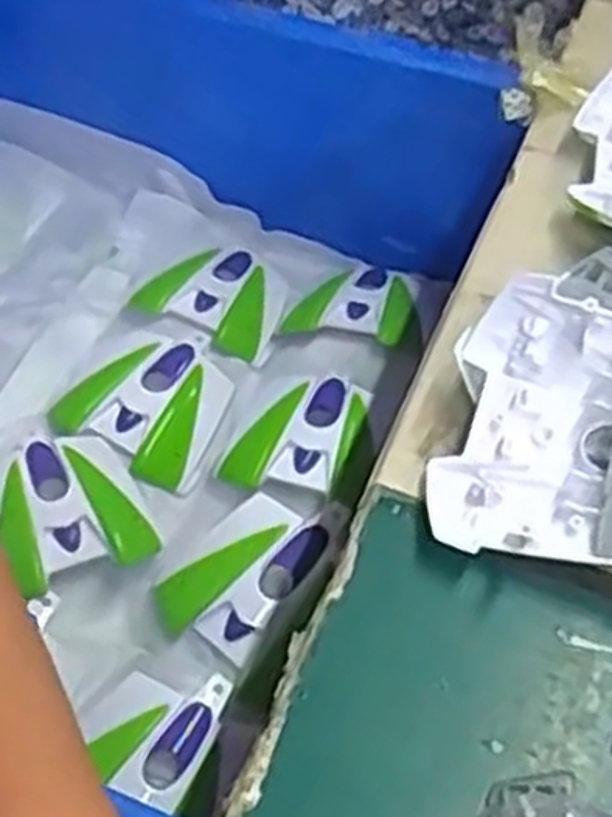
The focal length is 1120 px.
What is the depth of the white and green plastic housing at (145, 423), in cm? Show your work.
Edge pixels: (56, 402), (193, 480)
Actual size ~ 9.7 cm
Size in the image = sqrt((193 - 56)**2 + (480 - 402)**2) = 158 px
Distance = focal length * actual size / size in the image = 1120 * 9.7 / 158 = 68.8 cm
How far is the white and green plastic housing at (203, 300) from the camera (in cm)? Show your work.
Edge pixels: (136, 288), (265, 350)
Actual size ~ 9.7 cm
Size in the image = sqrt((265 - 136)**2 + (350 - 288)**2) = 143 px
Distance = focal length * actual size / size in the image = 1120 * 9.7 / 143 = 76.0 cm
